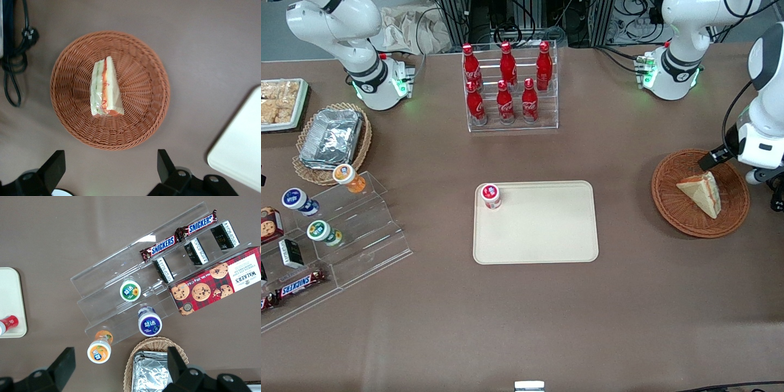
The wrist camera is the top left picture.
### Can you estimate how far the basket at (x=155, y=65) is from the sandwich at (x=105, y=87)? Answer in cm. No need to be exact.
Approx. 12 centimeters

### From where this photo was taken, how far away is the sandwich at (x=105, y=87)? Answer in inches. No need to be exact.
Approx. 13 inches

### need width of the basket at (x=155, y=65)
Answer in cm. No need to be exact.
Approx. 29 centimeters

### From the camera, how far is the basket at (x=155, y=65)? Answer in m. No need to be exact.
Approx. 0.35 meters

